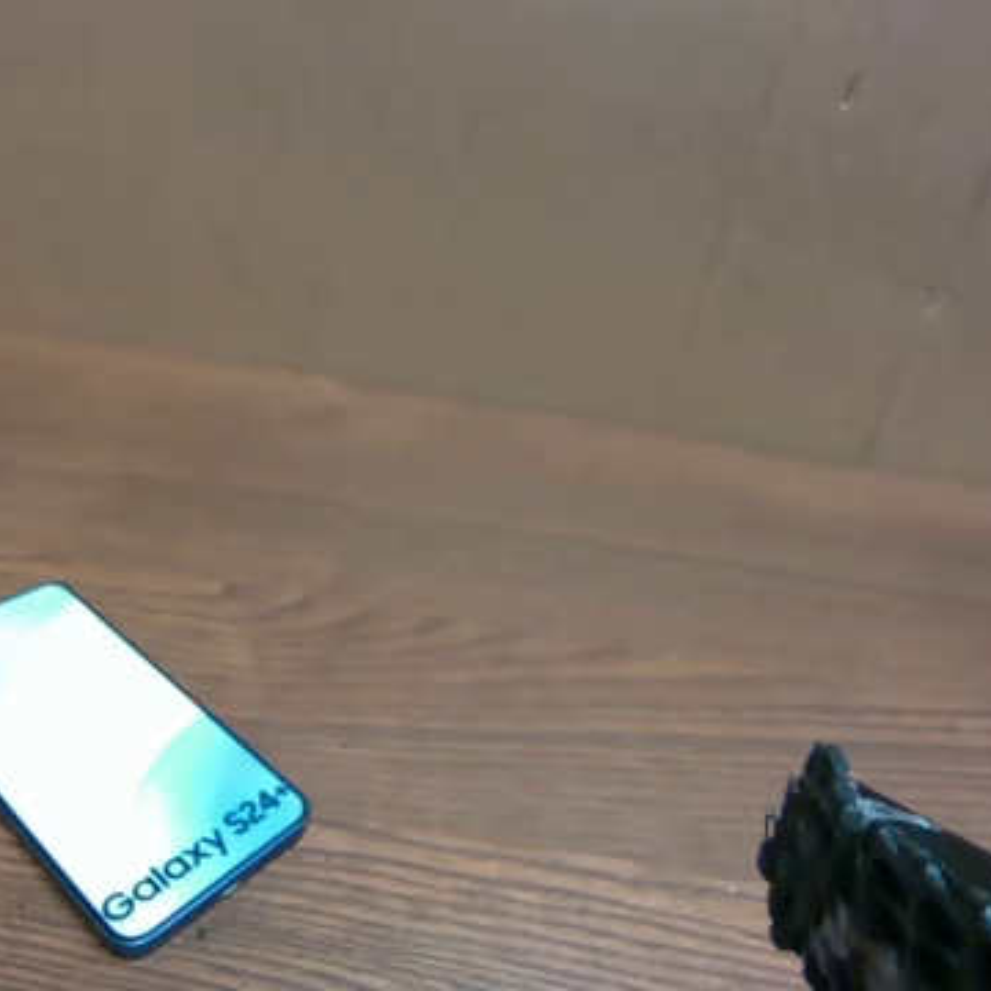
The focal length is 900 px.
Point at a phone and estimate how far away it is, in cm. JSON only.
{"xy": [139, 796], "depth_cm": 28.7}
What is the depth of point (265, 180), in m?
0.56
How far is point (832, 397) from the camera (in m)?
0.60
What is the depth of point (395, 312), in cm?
59.6
